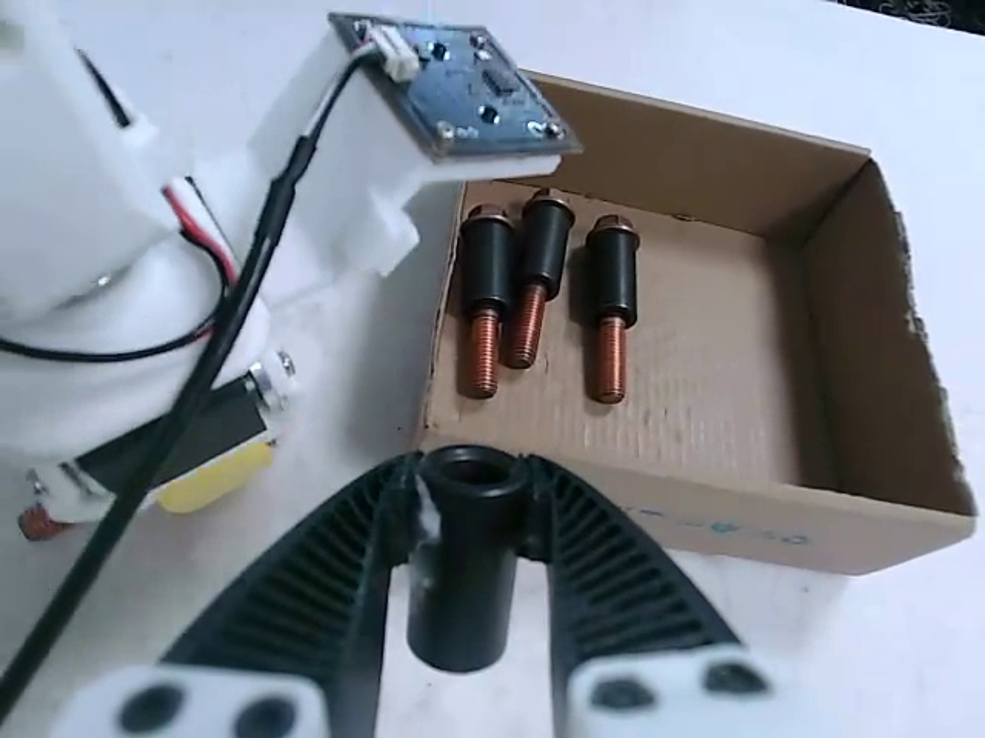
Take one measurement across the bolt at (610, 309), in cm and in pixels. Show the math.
Physical size ~ 1.5 cm
Opposite edges: (593, 309), (636, 309)
Size in the image = 636 - 593 = 43 px
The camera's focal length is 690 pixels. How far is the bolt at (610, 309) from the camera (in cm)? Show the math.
Depth = focal length * physical size / size in the image = 690 * 1.5 / 43 = 24.1 cm
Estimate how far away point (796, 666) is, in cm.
20.6
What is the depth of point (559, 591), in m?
0.094
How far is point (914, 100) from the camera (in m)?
0.371
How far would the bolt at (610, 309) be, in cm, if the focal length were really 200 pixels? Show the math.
Depth = focal length * physical size / size in the image = 200 * 1.5 / 43 = 7.0 cm
